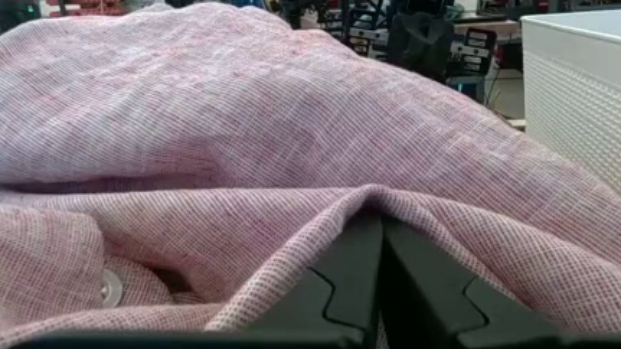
### Compute the depth of the spot at [166, 338] in camera coordinates. Give it in meters. Answer in JSON.
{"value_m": 0.036}

### So how far away from us is the spot at [494, 166] in this picture? Give it in meters. Answer in JSON.
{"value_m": 0.119}

### quick q: the spot at [569, 91] under 0.52 meters from the cam? Answer in JSON.
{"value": true}

